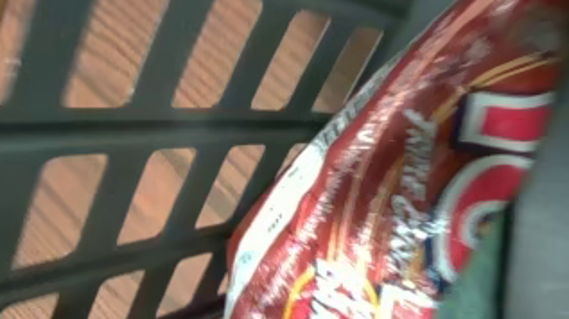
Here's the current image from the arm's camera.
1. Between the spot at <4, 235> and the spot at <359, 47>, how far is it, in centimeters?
About 9.4 cm, straight-line.
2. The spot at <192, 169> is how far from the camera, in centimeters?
Depth: 14.4 cm.
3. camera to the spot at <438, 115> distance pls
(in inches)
Estimated at 4.8 in.
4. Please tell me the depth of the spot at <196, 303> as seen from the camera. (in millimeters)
Its depth is about 185 mm.
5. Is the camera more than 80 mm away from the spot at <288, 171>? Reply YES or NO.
YES
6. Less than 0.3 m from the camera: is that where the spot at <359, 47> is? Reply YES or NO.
YES
